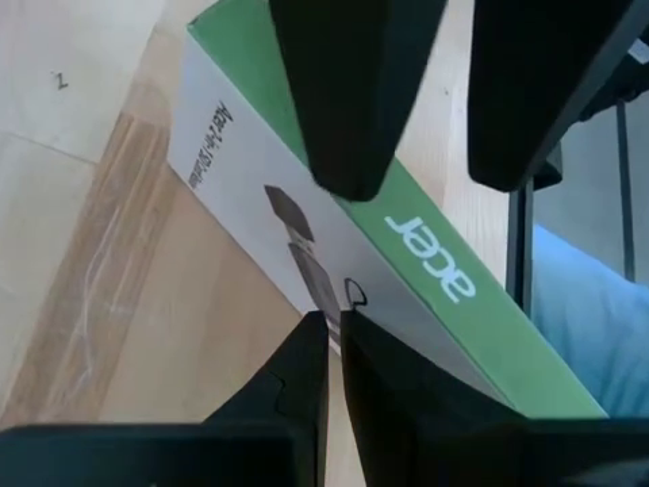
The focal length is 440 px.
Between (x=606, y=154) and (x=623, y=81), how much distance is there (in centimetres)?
192.5

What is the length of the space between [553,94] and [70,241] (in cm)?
12.7

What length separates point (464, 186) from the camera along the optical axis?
221 mm

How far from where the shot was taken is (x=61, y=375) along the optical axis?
0.379 feet

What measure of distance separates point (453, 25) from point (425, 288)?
8.29 inches

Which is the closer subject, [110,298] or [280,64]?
[280,64]

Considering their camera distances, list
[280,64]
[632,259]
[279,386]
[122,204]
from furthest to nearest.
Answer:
[632,259] → [122,204] → [280,64] → [279,386]

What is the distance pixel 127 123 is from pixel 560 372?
14.2cm

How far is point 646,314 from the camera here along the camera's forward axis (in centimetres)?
58.4

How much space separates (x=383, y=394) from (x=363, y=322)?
27mm

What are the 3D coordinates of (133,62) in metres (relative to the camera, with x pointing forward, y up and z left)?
(0.147, 0.063, 0.067)

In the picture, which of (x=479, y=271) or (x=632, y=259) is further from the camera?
(x=632, y=259)

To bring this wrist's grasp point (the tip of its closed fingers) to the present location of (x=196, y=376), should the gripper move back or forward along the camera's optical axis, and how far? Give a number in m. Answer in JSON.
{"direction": "forward", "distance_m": 0.024}

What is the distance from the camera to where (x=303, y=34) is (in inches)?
2.40

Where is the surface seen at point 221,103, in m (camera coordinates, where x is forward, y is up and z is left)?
(0.088, 0.028, 0.021)

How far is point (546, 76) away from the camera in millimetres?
82

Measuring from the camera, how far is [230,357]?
5.56 inches

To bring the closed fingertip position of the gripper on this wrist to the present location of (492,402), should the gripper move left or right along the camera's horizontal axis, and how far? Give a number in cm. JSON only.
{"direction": "right", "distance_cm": 2.3}

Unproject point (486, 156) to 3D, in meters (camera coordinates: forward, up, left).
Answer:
(0.095, 0.018, -0.034)

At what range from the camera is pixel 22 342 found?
0.369 feet

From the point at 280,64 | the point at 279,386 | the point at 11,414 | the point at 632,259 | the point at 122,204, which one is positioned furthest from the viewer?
the point at 632,259

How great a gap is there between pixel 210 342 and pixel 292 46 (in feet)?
0.34

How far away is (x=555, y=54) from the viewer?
0.260 ft

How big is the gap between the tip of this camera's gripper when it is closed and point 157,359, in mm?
58

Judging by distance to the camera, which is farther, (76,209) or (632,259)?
(632,259)

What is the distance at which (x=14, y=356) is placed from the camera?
0.11 metres

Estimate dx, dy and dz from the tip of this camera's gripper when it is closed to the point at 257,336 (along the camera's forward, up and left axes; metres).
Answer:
(0.038, -0.011, 0.024)
